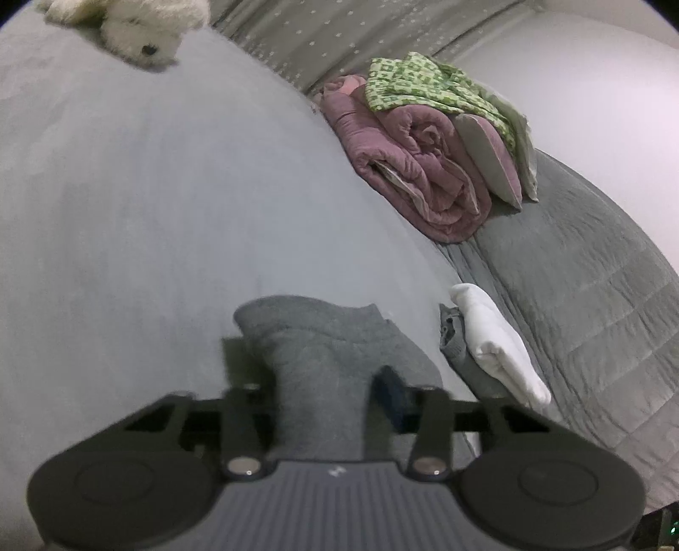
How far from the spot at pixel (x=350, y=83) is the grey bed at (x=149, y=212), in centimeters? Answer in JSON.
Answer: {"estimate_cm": 181.8}
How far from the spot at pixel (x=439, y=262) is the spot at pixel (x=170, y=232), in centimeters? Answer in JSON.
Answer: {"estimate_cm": 74.2}
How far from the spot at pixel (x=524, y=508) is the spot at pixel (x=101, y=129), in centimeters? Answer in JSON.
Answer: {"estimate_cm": 26.2}
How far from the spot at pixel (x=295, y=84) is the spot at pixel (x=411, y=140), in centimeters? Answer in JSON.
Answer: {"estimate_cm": 152.0}
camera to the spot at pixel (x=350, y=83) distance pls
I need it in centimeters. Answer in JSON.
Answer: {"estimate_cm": 151.5}
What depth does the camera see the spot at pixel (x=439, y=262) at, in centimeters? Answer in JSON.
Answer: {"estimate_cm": 80.0}
